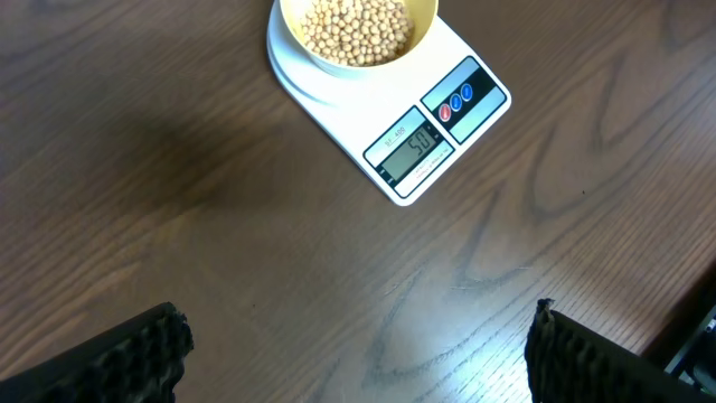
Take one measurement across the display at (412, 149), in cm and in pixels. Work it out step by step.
Physical size ≈ 5.1 cm
Endpoints: (389, 172), (429, 134)
Apparent size = √((429 - 389)² + (172 - 134)²) = 55 px
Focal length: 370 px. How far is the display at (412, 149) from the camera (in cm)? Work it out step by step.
Depth = focal length · physical size / apparent size = 370 · 5.1 / 55 = 34.3 cm
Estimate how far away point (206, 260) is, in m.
0.322
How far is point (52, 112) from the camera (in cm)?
33.3
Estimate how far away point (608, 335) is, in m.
0.333
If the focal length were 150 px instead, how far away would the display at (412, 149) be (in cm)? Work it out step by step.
Depth = focal length · physical size / apparent size = 150 · 5.1 / 55 = 13.9 cm
